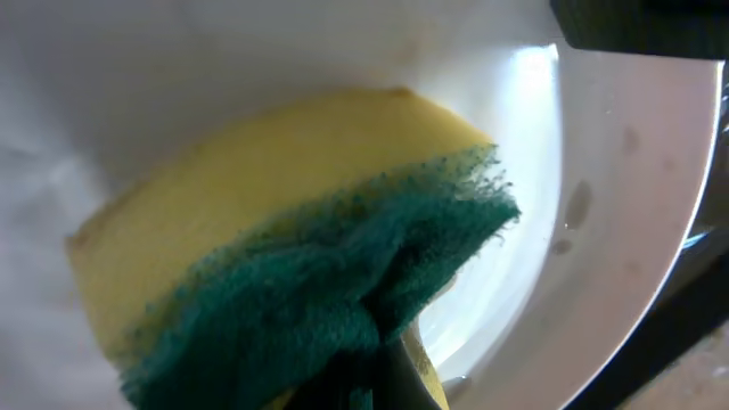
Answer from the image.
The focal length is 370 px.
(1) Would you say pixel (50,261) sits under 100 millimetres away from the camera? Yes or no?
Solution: yes
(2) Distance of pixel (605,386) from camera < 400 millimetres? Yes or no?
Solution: yes
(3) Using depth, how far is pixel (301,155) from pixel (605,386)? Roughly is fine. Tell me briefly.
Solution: In the real scene, pixel (301,155) and pixel (605,386) are separated by 202 millimetres, point to point.
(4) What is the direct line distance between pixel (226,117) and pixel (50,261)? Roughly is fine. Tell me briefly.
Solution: Going straight from pixel (226,117) to pixel (50,261) covers 43 millimetres.
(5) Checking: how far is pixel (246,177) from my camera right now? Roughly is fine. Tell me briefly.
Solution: In this image, the depth of pixel (246,177) is roughly 66 millimetres.
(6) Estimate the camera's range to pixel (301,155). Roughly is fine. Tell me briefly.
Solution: Measured from the camera, pixel (301,155) is 67 millimetres away.
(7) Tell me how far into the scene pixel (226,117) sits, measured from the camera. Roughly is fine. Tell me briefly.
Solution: The distance between the lens and pixel (226,117) is 69 millimetres.
